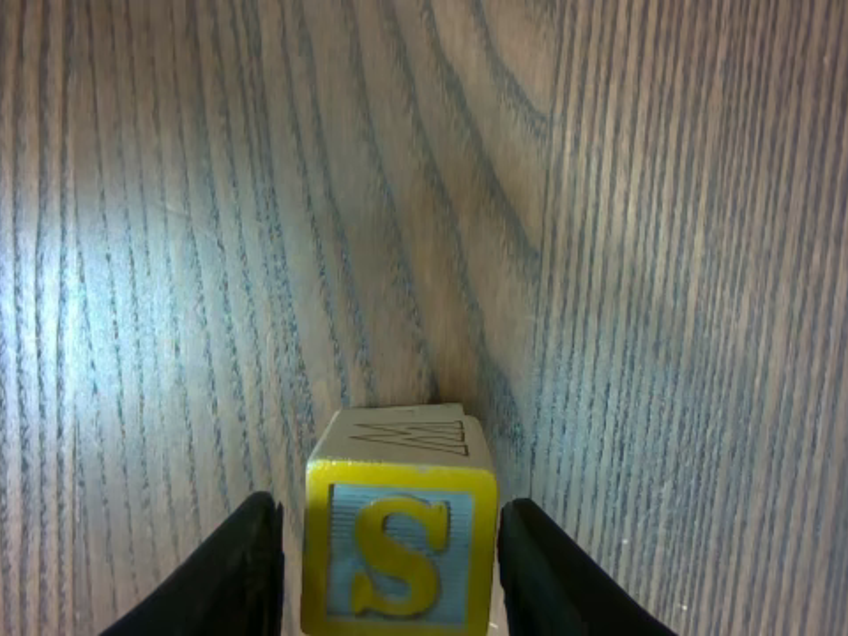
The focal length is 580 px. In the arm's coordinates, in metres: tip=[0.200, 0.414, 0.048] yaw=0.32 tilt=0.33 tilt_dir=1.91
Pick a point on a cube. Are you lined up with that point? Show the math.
Cube: pixel (401, 484)
Where the gripper would land: (405, 526)
Offset right in the image ~ -0.001 m
Offset up in the image ~ 0.011 m
Image right, in the arm's axes = (cos(yaw), sin(yaw)) = (cos(0.32), sin(0.32)) = (0.949, 0.315)
Image up, in the arm's axes = (-sin(yaw), cos(yaw)) = (-0.315, 0.949)
Move = offset right * image right + offset up * image up = -0.001 * (0.949, 0.315) + 0.011 * (-0.315, 0.949) = (-0.004, 0.010) m
Target = tip + move = (0.200, 0.414) + (-0.004, 0.010) = (0.196, 0.424) m
Length of the move = sqrt((-0.004)**2 + 0.010**2) = 0.011 m
Lined up (within 0.02 m)? 0.011 < 0.02, so yes
